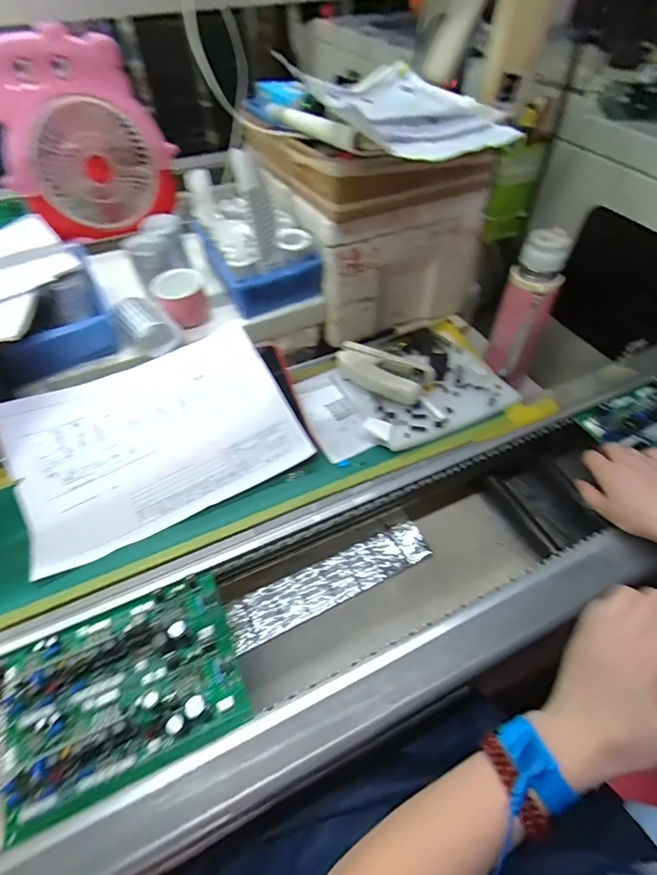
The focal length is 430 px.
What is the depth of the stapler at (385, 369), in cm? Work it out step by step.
Edge pixels: (336, 359), (435, 380)
Real size: about 12.6 cm
Apparent size = sqrt((435 - 336)^2 + (380 - 359)^2) = 101 px
Distance from the camera = focal length * real size / apparent size = 430 * 12.6 / 101 = 53.6 cm
